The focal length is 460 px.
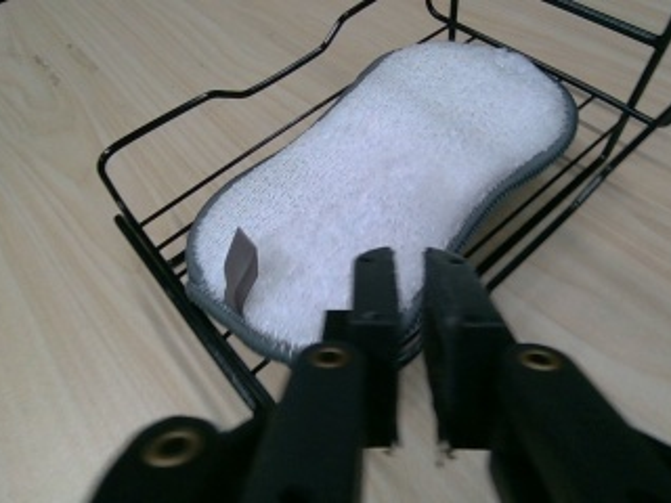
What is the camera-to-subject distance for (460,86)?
193 mm

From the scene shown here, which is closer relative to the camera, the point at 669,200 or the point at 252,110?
the point at 669,200

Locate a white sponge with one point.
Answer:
[380, 198]

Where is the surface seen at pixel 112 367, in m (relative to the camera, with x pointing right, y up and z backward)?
(-0.095, -0.050, -0.200)

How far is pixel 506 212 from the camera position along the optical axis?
21.1 cm

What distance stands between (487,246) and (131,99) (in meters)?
0.245

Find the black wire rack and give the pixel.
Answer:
(143,246)

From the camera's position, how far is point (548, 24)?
0.935ft

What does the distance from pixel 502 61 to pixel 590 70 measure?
0.312ft

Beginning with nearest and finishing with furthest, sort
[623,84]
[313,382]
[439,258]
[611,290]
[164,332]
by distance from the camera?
[313,382] → [439,258] → [611,290] → [164,332] → [623,84]

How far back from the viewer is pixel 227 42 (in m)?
0.325

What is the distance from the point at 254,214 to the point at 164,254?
8.0 centimetres

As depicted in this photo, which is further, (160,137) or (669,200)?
(160,137)

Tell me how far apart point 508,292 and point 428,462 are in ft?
0.250

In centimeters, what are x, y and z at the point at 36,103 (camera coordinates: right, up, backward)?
(-20.1, 10.0, -31.7)

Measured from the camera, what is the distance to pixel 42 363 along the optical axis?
0.675 ft

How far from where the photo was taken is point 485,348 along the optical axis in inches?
2.84

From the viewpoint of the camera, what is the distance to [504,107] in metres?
0.184

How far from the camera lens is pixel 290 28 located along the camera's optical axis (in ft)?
1.064
